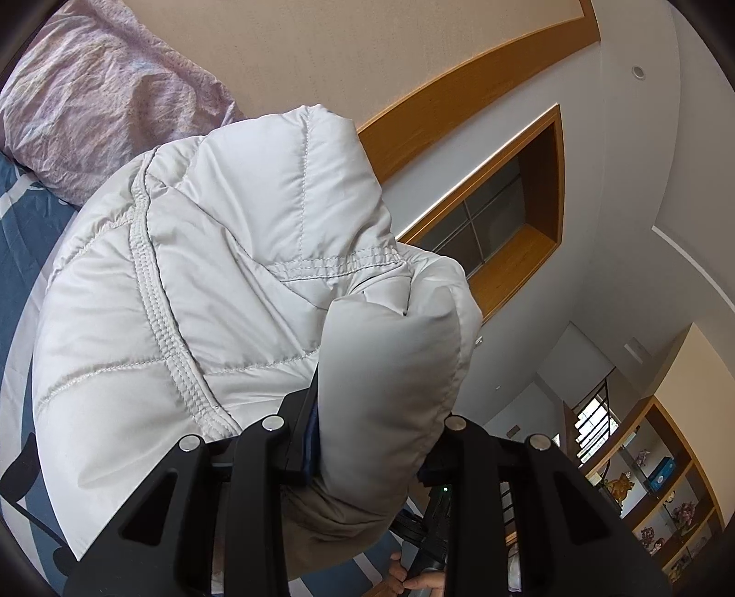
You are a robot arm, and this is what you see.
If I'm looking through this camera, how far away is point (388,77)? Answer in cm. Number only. 56.1
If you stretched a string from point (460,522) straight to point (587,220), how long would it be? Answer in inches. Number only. 108.4
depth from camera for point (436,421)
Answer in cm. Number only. 7.1
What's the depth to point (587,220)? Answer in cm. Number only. 186.4
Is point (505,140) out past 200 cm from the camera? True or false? false
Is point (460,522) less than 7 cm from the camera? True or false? true
